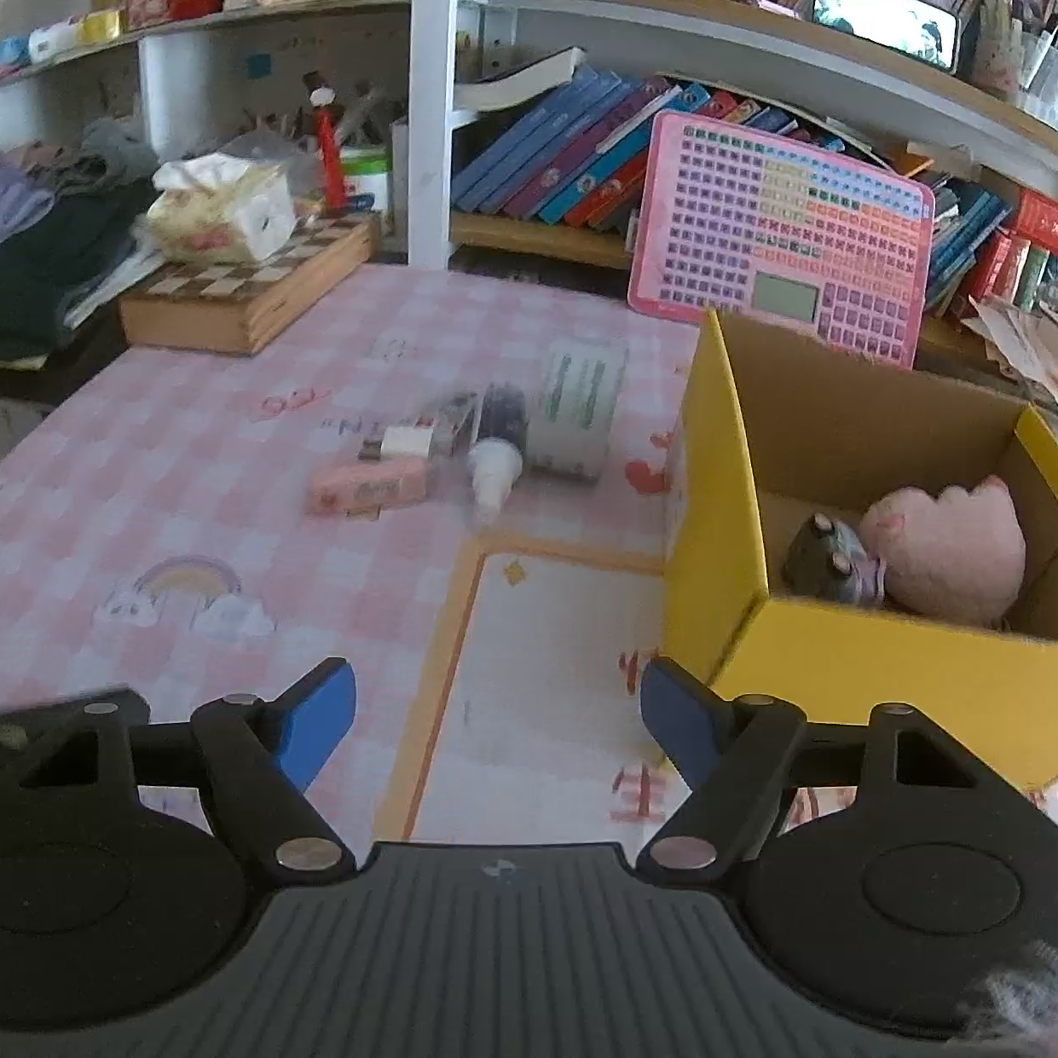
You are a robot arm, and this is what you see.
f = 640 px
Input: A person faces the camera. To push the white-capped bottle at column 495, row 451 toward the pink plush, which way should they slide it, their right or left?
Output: left
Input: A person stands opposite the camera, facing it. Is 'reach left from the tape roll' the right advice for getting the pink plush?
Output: yes
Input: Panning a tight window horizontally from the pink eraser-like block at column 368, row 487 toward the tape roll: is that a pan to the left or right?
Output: right
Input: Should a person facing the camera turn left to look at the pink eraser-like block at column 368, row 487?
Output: no
